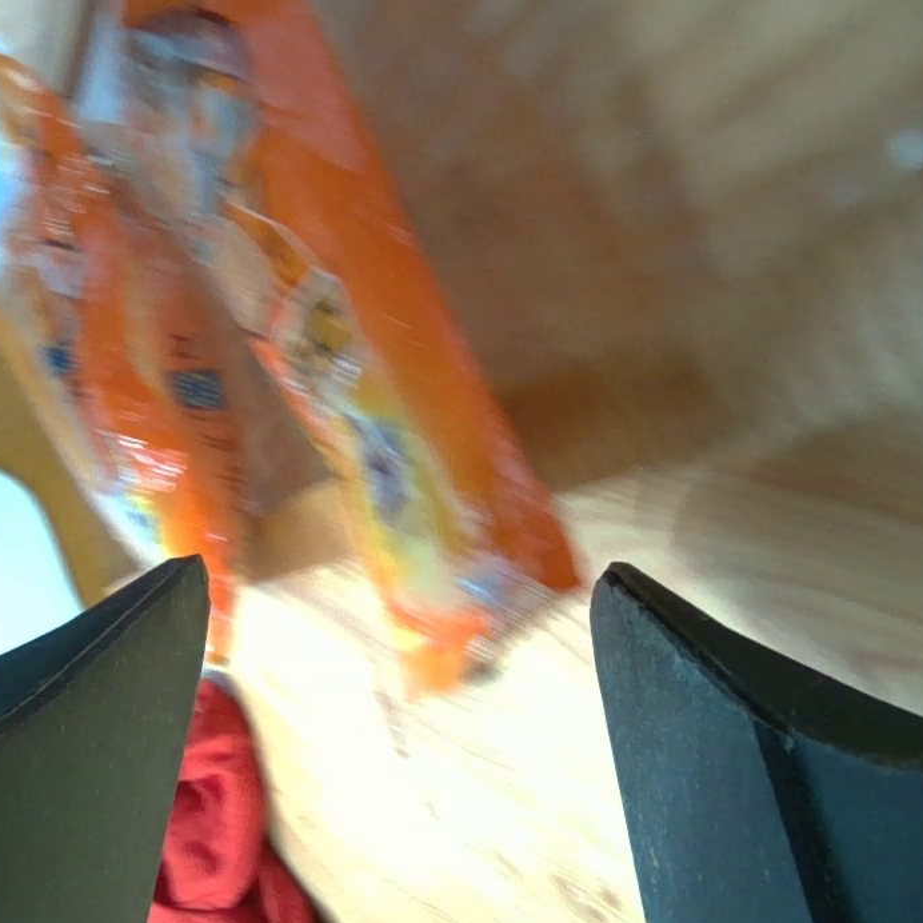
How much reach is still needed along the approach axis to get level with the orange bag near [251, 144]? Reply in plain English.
About 4.3 centimeters, forward only.
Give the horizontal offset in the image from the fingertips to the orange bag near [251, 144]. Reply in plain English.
From here, 2.2 centimeters left.
